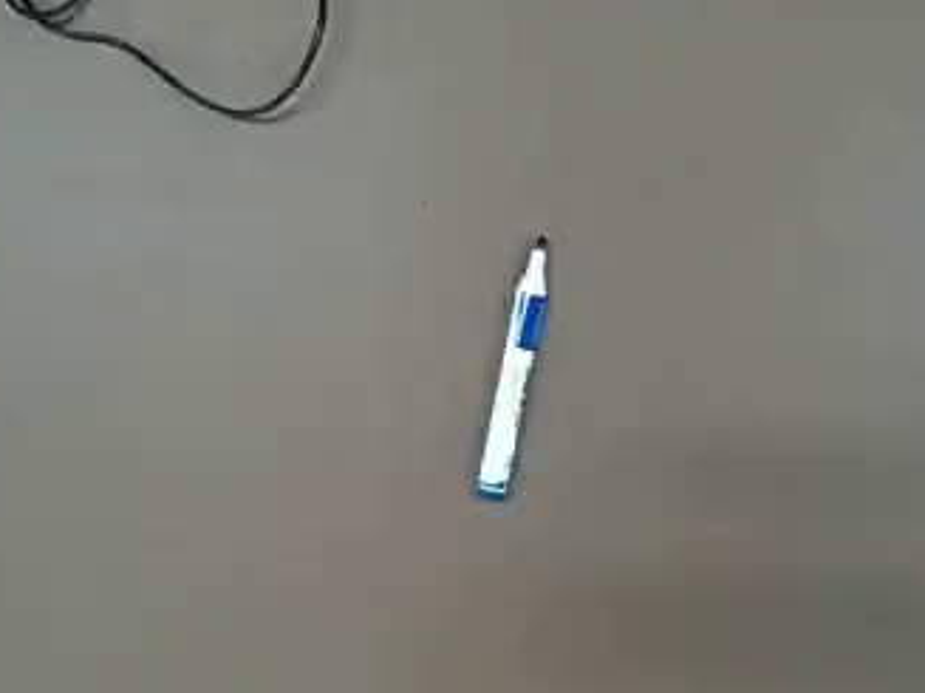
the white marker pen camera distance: 56.5cm
